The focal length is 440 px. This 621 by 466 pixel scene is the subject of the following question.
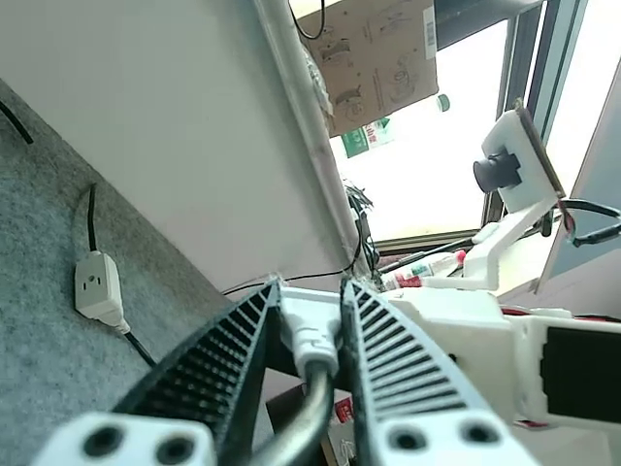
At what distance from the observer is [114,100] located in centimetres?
47.1

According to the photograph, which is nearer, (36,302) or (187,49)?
(36,302)

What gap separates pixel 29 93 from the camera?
430 mm

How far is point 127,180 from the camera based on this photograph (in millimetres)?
546

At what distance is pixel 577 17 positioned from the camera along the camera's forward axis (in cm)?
85.9

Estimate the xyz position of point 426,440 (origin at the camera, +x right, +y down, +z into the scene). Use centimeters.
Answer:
(1.9, 3.4, 7.3)

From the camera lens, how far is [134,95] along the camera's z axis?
475mm

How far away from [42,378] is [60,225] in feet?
0.451

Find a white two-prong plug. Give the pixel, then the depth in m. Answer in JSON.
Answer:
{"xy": [310, 335], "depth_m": 0.111}

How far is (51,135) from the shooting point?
40.9 cm

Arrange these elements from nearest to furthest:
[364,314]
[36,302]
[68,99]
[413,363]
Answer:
[413,363] → [364,314] → [36,302] → [68,99]

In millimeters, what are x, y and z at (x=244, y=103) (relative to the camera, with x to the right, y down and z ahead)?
(-82, -158, 532)

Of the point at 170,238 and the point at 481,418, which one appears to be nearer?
the point at 481,418

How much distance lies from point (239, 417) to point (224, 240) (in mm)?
616

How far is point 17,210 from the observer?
313mm

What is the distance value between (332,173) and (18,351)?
1.555 feet

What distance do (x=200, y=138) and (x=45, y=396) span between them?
1.166ft

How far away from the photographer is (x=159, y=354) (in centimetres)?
41.4
